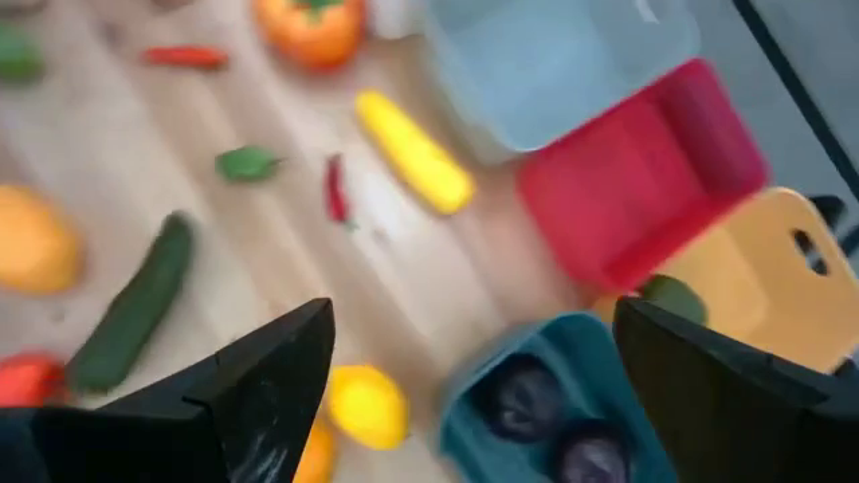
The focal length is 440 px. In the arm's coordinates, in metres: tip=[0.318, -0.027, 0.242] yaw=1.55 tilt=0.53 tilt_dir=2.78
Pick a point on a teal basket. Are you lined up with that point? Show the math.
Teal basket: pixel (571, 342)
Where the gripper would land: (389, 308)
Offset right in the picture ≈ 0.145 m
Offset up in the picture ≈ -0.027 m
Picture right, in the arm's axes = (cos(yaw), sin(yaw)) = (cos(1.55), sin(1.55)) = (0.021, 1.000)
Picture up, in the arm's axes = (-sin(yaw), cos(yaw)) = (-1.000, 0.021)
Move = offset right × picture right + offset up × picture up = 0.145 × (0.021, 1.000) + (-0.027) × (-1.000, 0.021) = (0.030, 0.144) m
New position = tip + move = (0.318, -0.027) + (0.030, 0.144) = (0.348, 0.117) m
Length of the move = √(0.030² + 0.144²) = 0.147 m
Lined up (within 0.02 m)? 0.147 ≥ 0.02, so no
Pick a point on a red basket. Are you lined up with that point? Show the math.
Red basket: pixel (631, 185)
Where the gripper would land: (389, 308)
Offset right in the picture ≈ 0.224 m
Offset up in the picture ≈ 0.115 m
Picture right, in the arm's axes = (cos(yaw), sin(yaw)) = (cos(1.55), sin(1.55)) = (0.021, 1.000)
Picture up, in the arm's axes = (-sin(yaw), cos(yaw)) = (-1.000, 0.021)
Move = offset right × picture right + offset up × picture up = 0.224 × (0.021, 1.000) + 0.115 × (-1.000, 0.021) = (-0.110, 0.226) m
New position = tip + move = (0.318, -0.027) + (-0.110, 0.226) = (0.208, 0.199) m
Length of the move = √((-0.110)² + 0.226²) = 0.251 m
Lined up (within 0.02 m)? 0.251 ≥ 0.02, so no
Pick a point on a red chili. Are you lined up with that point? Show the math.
Red chili: pixel (185, 55)
Where the gripper would land: (389, 308)
Offset right in the picture ≈ -0.159 m
Offset up in the picture ≈ 0.189 m
Picture right, in the arm's axes = (cos(yaw), sin(yaw)) = (cos(1.55), sin(1.55)) = (0.021, 1.000)
Picture up, in the arm's axes = (-sin(yaw), cos(yaw)) = (-1.000, 0.021)
Move = offset right × picture right + offset up × picture up = -0.159 × (0.021, 1.000) + 0.189 × (-1.000, 0.021) = (-0.192, -0.155) m
New position = tip + move = (0.318, -0.027) + (-0.192, -0.155) = (0.126, -0.182) m
Length of the move = √((-0.192)² + (-0.155)²) = 0.247 m
Lined up (within 0.02 m)? 0.247 ≥ 0.02, so no
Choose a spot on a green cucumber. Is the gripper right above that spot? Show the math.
Green cucumber: pixel (102, 361)
Where the gripper would land: (389, 308)
Offset right in the picture ≈ -0.187 m
Offset up in the picture ≈ -0.034 m
Picture right, in the arm's axes = (cos(yaw), sin(yaw)) = (cos(1.55), sin(1.55)) = (0.021, 1.000)
Picture up, in the arm's axes = (-sin(yaw), cos(yaw)) = (-1.000, 0.021)
Move = offset right × picture right + offset up × picture up = -0.187 × (0.021, 1.000) + (-0.034) × (-1.000, 0.021) = (0.030, -0.188) m
New position = tip + move = (0.318, -0.027) + (0.030, -0.188) = (0.348, -0.215) m
Length of the move = √(0.030² + (-0.188)²) = 0.190 m
Lined up (within 0.02 m)? 0.190 ≥ 0.02, so no
